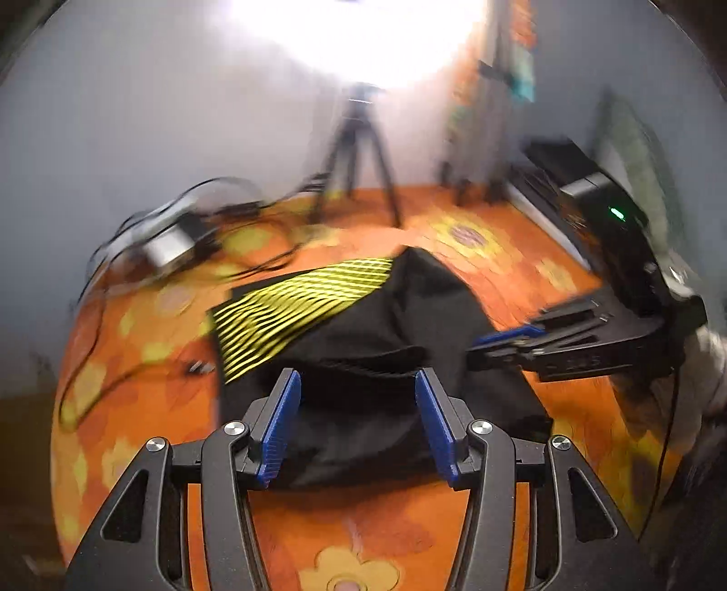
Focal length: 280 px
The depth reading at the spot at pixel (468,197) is 47.3 centimeters.
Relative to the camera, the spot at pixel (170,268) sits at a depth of 28.5 centimeters.
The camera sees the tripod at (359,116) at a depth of 27.9 centimeters.
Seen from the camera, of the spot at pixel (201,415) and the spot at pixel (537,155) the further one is the spot at pixel (537,155).
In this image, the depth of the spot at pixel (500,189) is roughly 48.4 centimeters.
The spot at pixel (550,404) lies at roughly 20.5 centimeters from the camera.
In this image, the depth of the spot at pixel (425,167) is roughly 46.7 centimeters.
